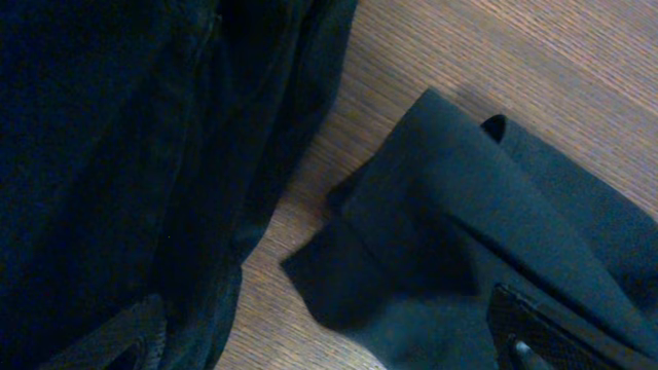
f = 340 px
- whats the distance gripper tips -> the dark garment at (471, 214)
(Unit: metres) Tell me briefly.
- About 0.075 meters straight-line.
